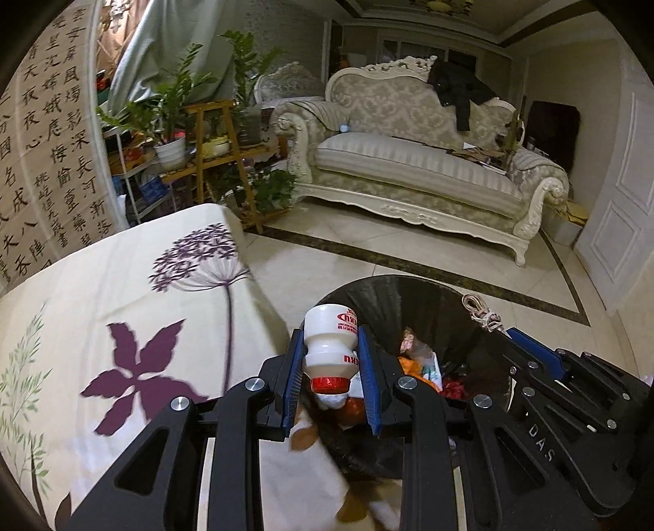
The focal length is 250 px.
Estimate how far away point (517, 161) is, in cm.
119.3
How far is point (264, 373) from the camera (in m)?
0.088
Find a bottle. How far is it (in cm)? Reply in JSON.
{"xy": [330, 325], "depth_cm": 11.2}
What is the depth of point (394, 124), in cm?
161.4
